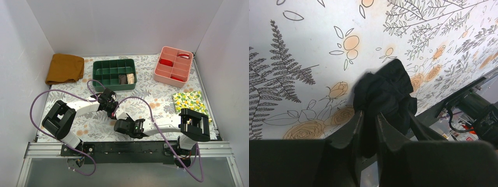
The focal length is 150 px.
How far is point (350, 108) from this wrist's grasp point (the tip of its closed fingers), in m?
0.02

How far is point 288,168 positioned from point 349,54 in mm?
97

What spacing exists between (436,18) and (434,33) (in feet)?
0.06

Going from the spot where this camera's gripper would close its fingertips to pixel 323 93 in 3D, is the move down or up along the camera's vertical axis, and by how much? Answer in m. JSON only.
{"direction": "up", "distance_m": 0.019}

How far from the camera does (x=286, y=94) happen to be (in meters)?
0.11

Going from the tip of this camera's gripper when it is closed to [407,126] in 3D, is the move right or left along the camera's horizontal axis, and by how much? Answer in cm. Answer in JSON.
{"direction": "right", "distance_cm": 4.0}

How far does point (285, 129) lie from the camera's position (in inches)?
5.08

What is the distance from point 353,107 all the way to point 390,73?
0.05m

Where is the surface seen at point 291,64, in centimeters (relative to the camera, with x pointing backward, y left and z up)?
(-9.5, 4.9, 1.9)

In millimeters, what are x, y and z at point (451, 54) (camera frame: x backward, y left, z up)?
(-219, -118, 58)

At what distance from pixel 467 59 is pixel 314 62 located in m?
0.28

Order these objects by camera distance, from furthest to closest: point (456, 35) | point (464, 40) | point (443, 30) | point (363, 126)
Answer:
point (464, 40)
point (456, 35)
point (443, 30)
point (363, 126)

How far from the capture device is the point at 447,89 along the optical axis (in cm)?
32.0

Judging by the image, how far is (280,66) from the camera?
0.303ft

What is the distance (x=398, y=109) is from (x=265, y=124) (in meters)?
0.11

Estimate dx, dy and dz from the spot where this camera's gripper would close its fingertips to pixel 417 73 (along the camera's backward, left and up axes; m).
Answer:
(-0.048, -0.062, 0.045)

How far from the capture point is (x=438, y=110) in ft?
1.29

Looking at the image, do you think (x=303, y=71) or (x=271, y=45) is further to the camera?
(x=303, y=71)

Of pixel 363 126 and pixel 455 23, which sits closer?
pixel 363 126

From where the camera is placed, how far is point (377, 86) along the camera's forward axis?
5.61 inches

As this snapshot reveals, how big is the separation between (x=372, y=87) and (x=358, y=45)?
0.139 feet

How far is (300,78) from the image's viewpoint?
10.5cm

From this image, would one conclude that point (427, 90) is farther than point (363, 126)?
Yes

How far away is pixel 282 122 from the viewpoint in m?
0.12

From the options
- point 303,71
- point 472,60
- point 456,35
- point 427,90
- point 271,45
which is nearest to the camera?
point 271,45

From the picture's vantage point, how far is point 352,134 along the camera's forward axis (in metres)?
0.09

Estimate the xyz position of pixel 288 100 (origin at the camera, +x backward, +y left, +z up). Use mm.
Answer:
(-112, 60, -4)
